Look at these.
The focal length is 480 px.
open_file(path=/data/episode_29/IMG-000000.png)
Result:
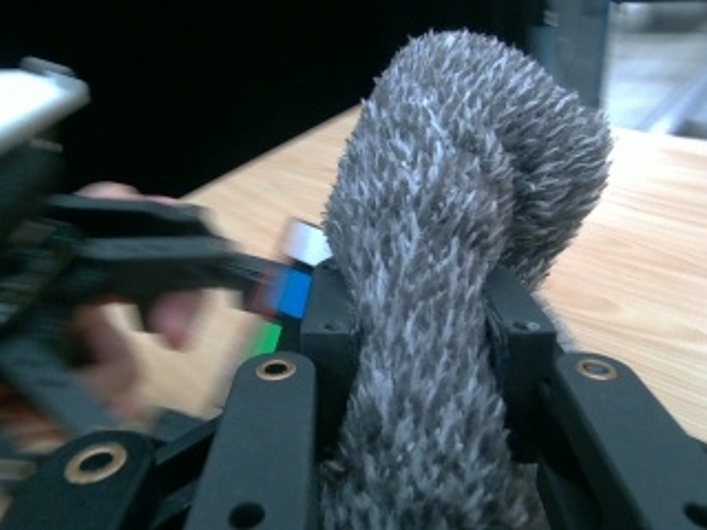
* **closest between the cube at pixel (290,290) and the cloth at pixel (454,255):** cloth
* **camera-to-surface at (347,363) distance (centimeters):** 8
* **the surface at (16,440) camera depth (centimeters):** 12
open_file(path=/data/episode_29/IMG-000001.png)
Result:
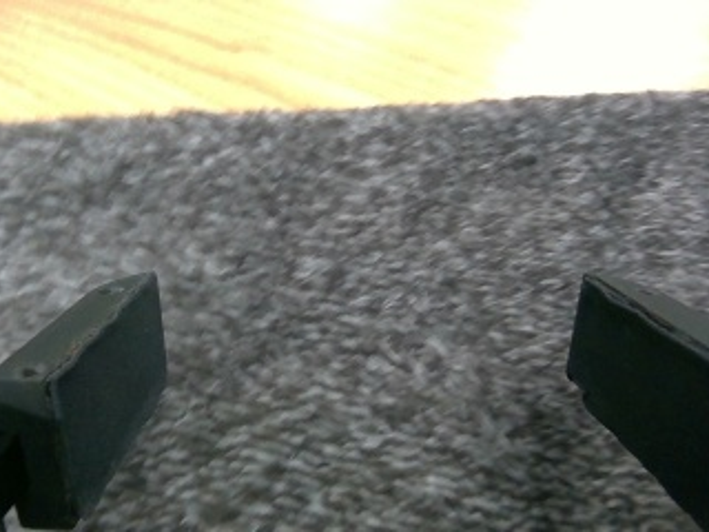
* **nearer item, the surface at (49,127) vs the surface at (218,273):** surface at (218,273)
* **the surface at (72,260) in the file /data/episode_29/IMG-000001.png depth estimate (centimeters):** 12
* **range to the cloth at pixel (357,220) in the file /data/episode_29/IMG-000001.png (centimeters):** 14
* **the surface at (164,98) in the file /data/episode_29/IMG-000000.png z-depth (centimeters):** 96
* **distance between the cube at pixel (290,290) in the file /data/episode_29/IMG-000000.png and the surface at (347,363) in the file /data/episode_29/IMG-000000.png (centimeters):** 10
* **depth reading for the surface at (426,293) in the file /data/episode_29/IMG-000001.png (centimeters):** 13
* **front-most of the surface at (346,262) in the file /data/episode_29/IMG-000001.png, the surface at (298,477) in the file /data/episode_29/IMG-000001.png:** surface at (298,477) in the file /data/episode_29/IMG-000001.png
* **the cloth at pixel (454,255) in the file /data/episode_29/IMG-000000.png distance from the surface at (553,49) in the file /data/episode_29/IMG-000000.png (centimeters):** 191
